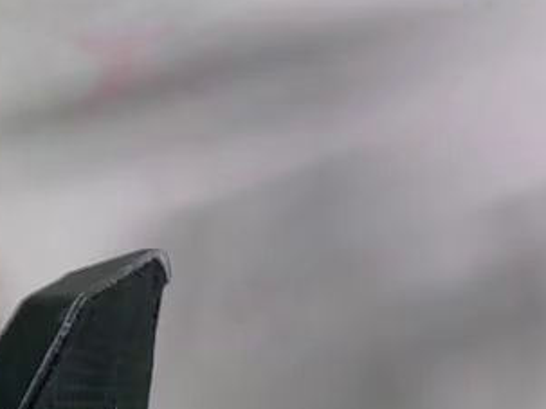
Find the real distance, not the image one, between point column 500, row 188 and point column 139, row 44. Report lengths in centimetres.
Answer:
9.2 centimetres
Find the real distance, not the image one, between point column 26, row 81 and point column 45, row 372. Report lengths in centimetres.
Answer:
10.8 centimetres
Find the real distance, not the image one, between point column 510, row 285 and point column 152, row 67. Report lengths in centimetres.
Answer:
9.7 centimetres
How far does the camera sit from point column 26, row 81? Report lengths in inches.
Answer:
That's 6.3 inches.
